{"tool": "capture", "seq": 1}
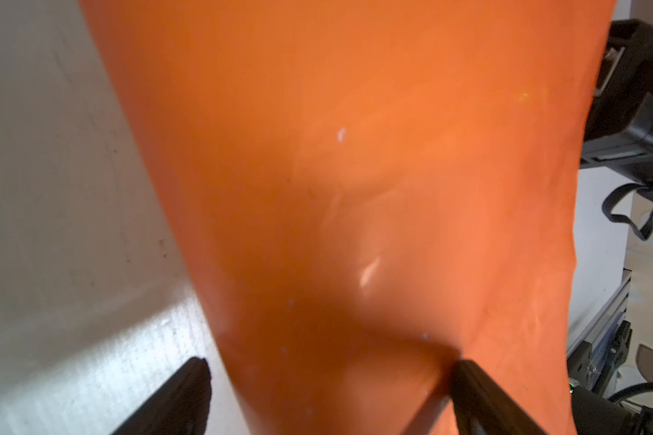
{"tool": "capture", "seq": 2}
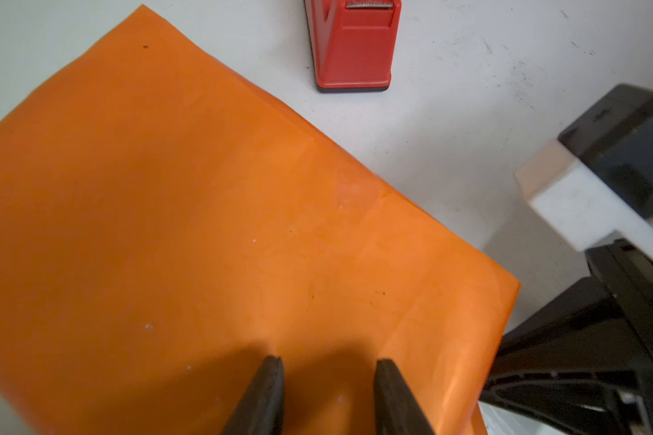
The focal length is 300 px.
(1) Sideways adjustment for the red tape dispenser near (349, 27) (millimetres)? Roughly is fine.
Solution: right by 14mm
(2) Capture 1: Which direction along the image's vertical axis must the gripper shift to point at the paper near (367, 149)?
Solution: up
